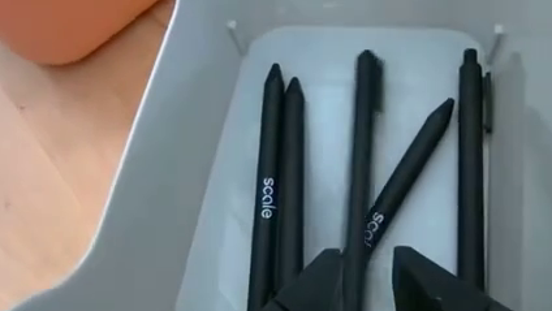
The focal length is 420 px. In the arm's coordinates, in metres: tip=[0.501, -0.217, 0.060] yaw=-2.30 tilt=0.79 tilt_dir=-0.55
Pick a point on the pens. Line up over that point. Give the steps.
Pens: at (361, 163)
Where the gripper would land: (379, 301)
Gap right in the picture ≈ -0.004 m
Gap up in the picture ≈ 0.057 m
Picture right, in the arm's axes = (cos(yaw), sin(yaw)) = (cos(-2.30), sin(-2.30)) = (-0.666, -0.746)
Picture up, in the arm's axes = (-sin(yaw), cos(yaw)) = (0.746, -0.666)
Move = gap right · picture right + gap up · picture up = -0.004 · (-0.666, -0.746) + 0.057 · (0.746, -0.666) = (0.045, -0.035) m
Target = tip + move = (0.501, -0.217) + (0.045, -0.035) = (0.546, -0.252) m
Distance to move = √(0.045² + (-0.035)²) = 0.057 m
Lined up already (within 0.02 m)? 0.057 ≥ 0.02, so no
